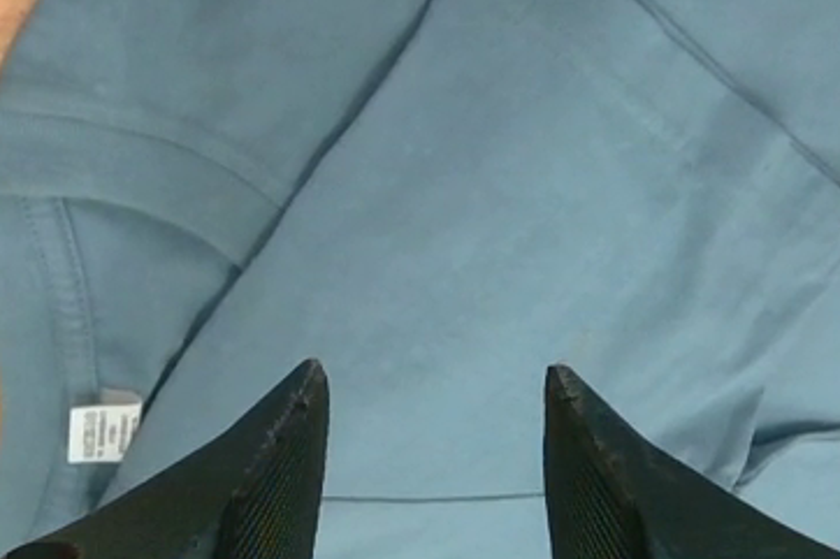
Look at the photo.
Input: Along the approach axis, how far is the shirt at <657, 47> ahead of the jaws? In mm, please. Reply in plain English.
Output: The remaining forward travel before the fingers are even with the shirt at <657, 47> is 142 millimetres.
